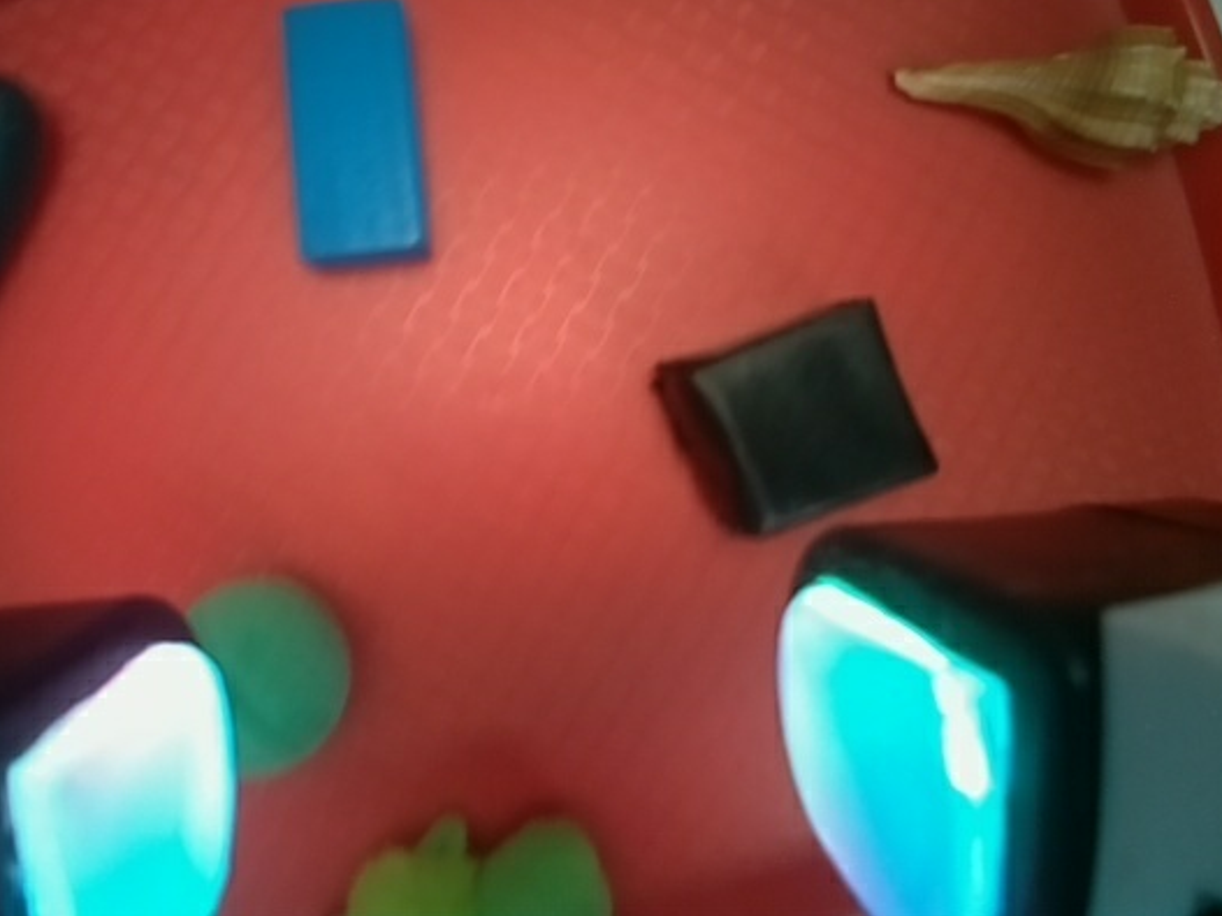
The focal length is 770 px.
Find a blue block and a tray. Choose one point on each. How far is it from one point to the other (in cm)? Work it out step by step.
Blue block: at (348, 56), depth ≈ 17.0 cm
Tray: at (668, 3), depth ≈ 18.6 cm
Difference across the image ≈ 7.8 cm
Depth difference = 18.6 - 17.0 = 1.6 cm
Straight-line distance = √(difference across the image² + depth difference²) = √(7.8² + 1.6²) = 8.0 cm
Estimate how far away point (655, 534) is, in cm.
18.4
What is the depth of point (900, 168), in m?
0.19
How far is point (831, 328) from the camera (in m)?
0.16
